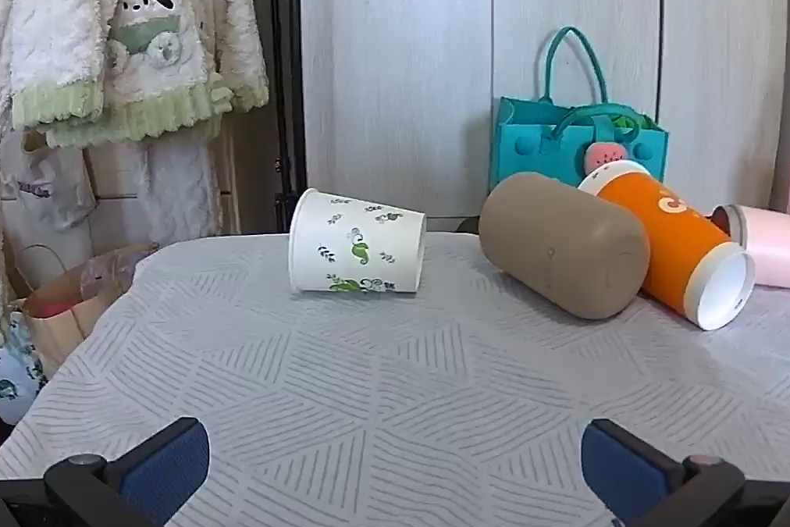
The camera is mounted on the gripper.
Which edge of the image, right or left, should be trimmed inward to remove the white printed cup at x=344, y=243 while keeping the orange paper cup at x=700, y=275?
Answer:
left
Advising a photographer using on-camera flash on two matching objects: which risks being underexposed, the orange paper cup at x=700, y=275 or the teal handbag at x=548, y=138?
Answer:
the teal handbag
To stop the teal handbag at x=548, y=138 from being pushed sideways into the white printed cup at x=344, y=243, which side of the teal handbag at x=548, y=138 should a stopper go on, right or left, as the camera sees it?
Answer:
left
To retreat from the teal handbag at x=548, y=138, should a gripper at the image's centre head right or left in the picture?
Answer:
left
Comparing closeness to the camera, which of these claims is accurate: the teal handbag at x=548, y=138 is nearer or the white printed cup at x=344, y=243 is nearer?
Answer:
the white printed cup is nearer
